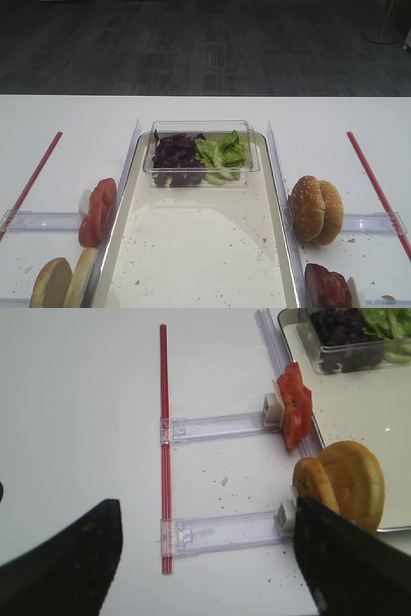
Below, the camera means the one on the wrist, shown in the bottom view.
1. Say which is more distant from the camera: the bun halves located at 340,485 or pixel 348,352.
pixel 348,352
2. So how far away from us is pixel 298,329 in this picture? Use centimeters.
49.9
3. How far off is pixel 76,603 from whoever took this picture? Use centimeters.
8.3
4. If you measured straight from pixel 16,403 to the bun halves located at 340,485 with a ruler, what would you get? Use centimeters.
43.9
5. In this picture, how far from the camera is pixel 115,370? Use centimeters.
48.2
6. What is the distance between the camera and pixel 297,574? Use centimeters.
30.7
